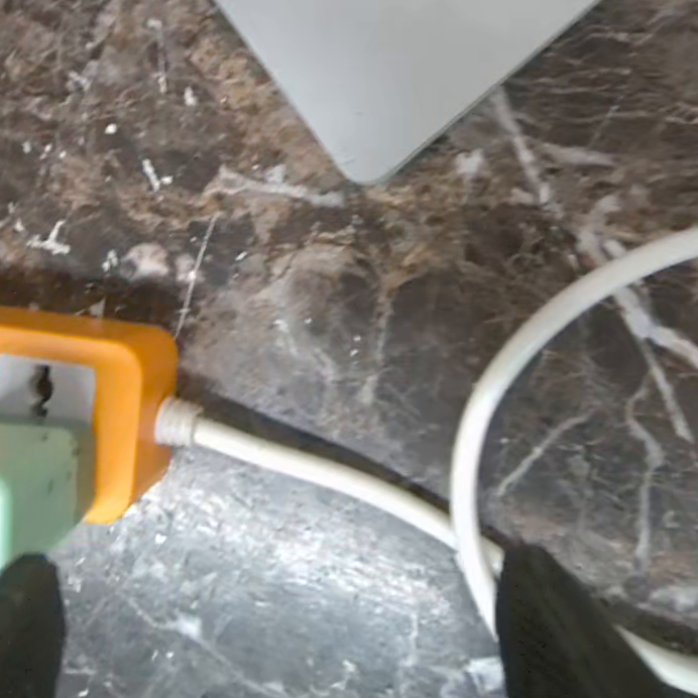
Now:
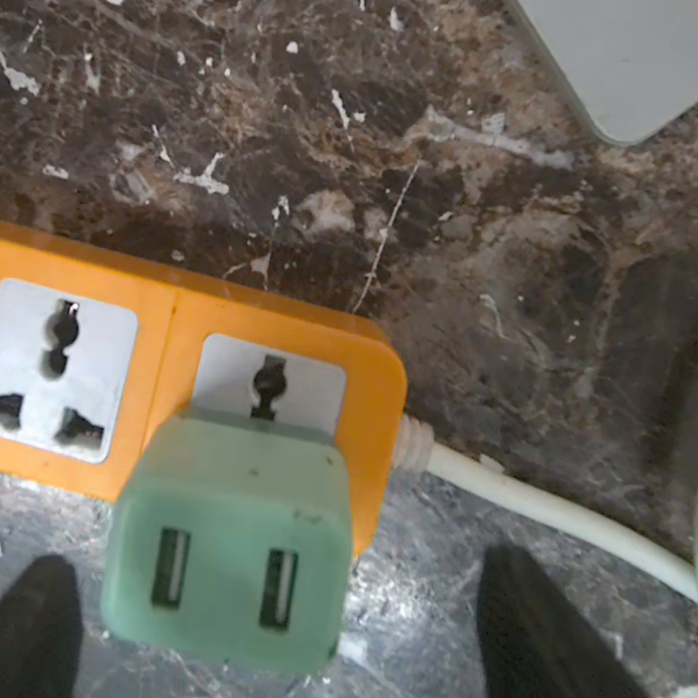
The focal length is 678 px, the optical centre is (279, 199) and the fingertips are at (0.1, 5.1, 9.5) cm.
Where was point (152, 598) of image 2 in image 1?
out of view
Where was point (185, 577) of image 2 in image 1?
out of view
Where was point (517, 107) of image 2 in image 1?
[294, 158]
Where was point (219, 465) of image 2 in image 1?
out of view
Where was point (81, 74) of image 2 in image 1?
out of view
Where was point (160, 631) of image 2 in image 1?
out of view
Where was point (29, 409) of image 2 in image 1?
out of view
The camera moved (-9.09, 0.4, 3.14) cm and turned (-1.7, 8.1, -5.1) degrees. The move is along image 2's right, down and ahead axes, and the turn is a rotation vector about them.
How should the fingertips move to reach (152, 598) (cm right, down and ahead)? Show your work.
Match in image 1: out of view, so can't triangulate
Depth ≈ 11.3 cm
Right of the camera ≈ -2.1 cm
Down from the camera ≈ 6.2 cm
Offset = (right, down, depth) - fingertips = (-2.1, 6.2, 11.3) - (0.1, 5.1, 9.5) = (-2.2, 1.1, 1.8) cm
Would closing now pinch that exact spot? no
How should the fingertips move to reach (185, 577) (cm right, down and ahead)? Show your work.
Match in image 1: out of view, so can't triangulate
Depth ≈ 11.3 cm
Right of the camera ≈ -1.6 cm
Down from the camera ≈ 5.9 cm
Offset = (right, down, depth) - fingertips = (-1.6, 5.9, 11.3) - (0.1, 5.1, 9.5) = (-1.7, 0.8, 1.8) cm
Would closing now pinch that exact spot? maybe
